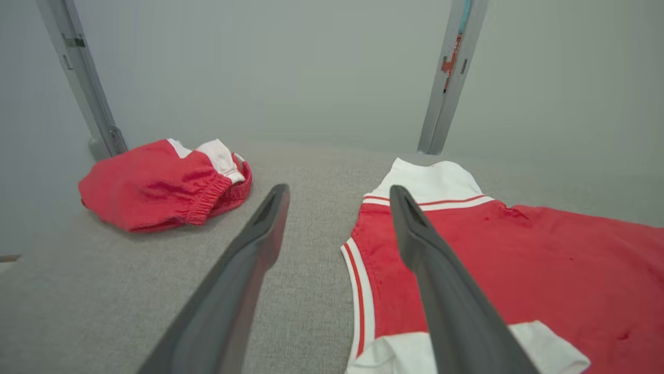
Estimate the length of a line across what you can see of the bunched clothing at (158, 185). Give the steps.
True size ≈ 18.6 cm
Opposite edges: (81, 197), (250, 171)
Apparent size = √((250 - 81)² + (197 - 171)²) = 171 px
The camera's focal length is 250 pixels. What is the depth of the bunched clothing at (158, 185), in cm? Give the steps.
Depth = focal length × true size / apparent size = 250 × 18.6 / 171 = 27.2 cm
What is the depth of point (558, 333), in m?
0.185
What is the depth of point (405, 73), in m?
0.645
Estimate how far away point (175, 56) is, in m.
0.663
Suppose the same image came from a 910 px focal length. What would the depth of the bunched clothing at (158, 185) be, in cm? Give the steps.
Depth = focal length × true size / apparent size = 910 × 18.6 / 171 = 99.0 cm
